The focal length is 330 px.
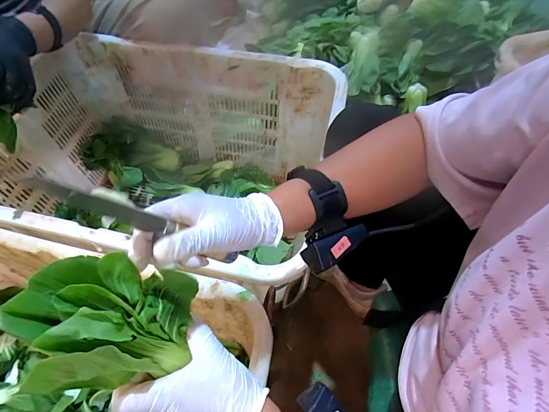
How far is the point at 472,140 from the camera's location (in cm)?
30.1

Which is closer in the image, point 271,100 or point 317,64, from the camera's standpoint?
point 317,64

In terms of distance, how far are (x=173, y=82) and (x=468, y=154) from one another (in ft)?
2.089

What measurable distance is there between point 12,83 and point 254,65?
418 millimetres

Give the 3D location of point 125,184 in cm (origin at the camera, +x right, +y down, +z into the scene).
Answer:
(-40.1, -5.8, 83.6)

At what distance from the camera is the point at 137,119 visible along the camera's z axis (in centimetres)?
86.5

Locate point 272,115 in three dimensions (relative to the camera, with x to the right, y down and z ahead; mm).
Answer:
(-9, -211, 777)

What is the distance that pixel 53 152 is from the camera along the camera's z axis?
73.1cm

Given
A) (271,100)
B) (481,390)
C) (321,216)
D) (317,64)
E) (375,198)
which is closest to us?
(481,390)

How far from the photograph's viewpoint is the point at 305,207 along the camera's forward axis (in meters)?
0.311

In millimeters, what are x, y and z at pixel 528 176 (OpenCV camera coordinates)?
(189, -21, 265)

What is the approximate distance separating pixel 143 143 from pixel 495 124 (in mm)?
810

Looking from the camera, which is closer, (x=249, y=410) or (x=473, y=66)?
(x=249, y=410)

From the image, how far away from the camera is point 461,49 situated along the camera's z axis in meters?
0.875

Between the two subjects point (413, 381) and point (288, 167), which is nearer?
point (413, 381)

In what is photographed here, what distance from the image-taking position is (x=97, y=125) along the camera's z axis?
838 mm

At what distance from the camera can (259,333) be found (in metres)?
0.387

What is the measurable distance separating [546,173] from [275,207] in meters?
0.198

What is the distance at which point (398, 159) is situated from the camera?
1.143 ft

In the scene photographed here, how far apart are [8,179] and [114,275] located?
23.64 inches

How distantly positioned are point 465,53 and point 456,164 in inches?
27.75

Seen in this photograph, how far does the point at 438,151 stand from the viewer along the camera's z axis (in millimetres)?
333

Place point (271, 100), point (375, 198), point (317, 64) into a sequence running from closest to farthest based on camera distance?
point (375, 198) → point (317, 64) → point (271, 100)
